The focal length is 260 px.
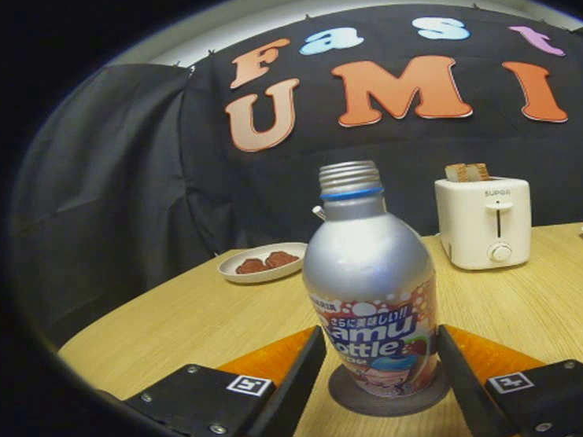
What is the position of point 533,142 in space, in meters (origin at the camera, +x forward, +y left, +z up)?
(0.475, -0.668, 0.293)

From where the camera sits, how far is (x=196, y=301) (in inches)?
19.94

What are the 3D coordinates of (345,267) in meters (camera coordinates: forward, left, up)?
(0.103, -0.022, -0.023)

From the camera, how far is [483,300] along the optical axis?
246 millimetres

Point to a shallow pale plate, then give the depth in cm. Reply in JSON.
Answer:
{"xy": [261, 263], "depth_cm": 61.0}

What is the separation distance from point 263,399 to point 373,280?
70 millimetres

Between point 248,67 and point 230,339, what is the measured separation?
3.759ft

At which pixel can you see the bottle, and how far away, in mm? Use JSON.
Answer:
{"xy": [371, 286], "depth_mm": 97}

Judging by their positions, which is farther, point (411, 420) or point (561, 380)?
point (411, 420)

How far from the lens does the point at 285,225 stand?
3.301 feet

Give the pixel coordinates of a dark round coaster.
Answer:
[385,405]

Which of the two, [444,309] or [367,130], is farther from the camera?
[367,130]

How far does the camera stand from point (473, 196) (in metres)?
0.31

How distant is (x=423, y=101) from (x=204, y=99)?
0.98 metres

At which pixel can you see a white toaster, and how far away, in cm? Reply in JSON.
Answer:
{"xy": [484, 222], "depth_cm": 31.1}

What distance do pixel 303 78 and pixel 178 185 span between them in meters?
0.75

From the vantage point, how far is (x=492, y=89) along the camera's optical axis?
505 mm

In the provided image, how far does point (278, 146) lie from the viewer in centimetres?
94.6

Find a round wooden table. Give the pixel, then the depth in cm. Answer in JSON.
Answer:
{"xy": [572, 302], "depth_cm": 15.2}

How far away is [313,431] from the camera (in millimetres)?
132

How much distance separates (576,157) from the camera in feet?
1.29

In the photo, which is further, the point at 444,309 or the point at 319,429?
the point at 444,309
